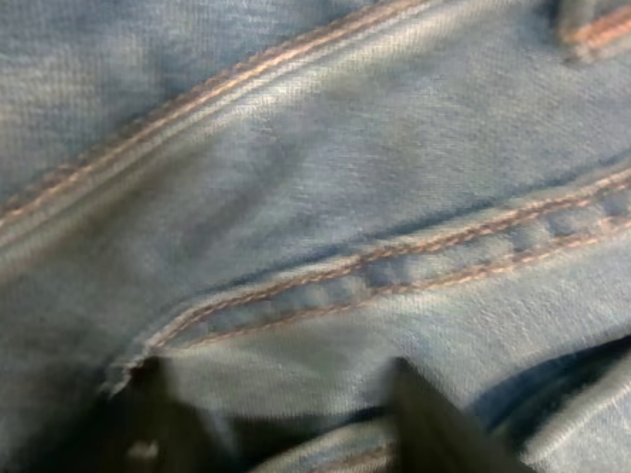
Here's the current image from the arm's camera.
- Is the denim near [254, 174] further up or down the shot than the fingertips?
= up
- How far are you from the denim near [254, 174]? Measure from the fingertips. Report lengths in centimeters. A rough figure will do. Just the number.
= 4
